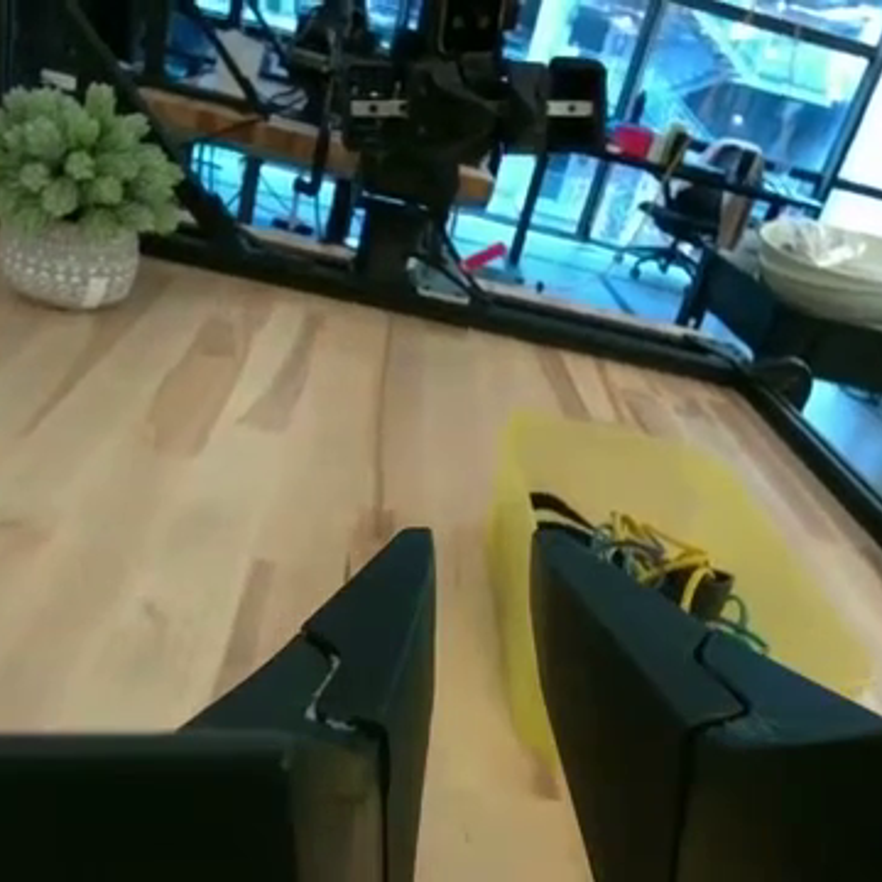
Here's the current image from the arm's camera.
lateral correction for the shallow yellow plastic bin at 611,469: Right.
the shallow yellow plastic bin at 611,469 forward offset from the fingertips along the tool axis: 31 cm.
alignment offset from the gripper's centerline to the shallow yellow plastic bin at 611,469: Right: 9 cm, down: 11 cm.
